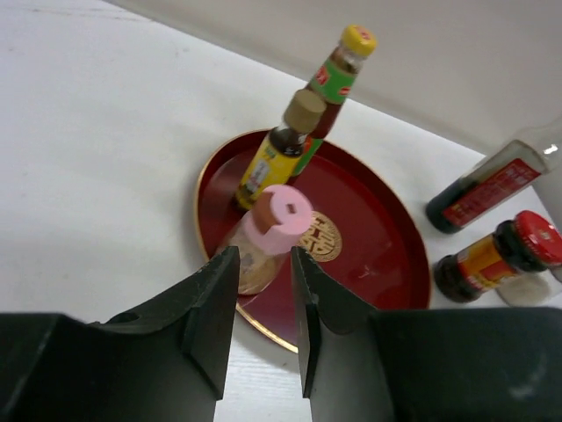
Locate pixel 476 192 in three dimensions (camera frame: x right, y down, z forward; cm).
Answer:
(27.5, -3.1, 46.2)

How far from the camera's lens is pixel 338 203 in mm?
458

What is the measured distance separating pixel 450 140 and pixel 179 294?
2.602ft

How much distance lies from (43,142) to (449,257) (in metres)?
0.494

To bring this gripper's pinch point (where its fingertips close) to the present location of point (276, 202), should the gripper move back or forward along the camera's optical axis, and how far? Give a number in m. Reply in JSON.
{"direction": "forward", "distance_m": 0.117}

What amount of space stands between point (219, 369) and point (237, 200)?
0.911 ft

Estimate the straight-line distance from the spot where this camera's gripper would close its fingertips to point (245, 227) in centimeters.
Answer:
12.9

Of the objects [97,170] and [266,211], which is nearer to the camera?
[266,211]

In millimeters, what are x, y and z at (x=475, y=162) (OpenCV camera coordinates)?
(422, -113, 713)

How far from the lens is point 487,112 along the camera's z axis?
695mm

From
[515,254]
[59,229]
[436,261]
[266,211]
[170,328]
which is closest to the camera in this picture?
[170,328]

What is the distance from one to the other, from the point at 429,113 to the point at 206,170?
1.764ft

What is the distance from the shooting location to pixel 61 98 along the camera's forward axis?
374 mm

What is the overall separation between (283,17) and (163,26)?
0.629ft

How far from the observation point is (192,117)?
442 millimetres

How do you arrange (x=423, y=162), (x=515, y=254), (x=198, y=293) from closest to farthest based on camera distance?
(x=198, y=293) → (x=515, y=254) → (x=423, y=162)

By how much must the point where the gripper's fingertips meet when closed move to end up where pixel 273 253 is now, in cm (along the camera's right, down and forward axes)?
(0.4, 1.4, 12.7)

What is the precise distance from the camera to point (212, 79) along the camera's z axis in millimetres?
502

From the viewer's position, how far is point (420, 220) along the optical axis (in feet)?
1.701

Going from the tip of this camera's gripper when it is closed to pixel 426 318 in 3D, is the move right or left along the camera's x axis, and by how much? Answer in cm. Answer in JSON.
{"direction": "right", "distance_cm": 1.9}

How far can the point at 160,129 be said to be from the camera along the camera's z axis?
0.408 m

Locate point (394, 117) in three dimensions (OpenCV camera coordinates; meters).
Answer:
(0.252, -0.206, 0.714)

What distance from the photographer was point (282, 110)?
1.740 ft

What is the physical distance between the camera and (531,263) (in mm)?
362

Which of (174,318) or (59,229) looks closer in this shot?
(174,318)

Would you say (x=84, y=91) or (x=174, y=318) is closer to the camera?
(x=174, y=318)

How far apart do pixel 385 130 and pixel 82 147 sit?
0.495 meters
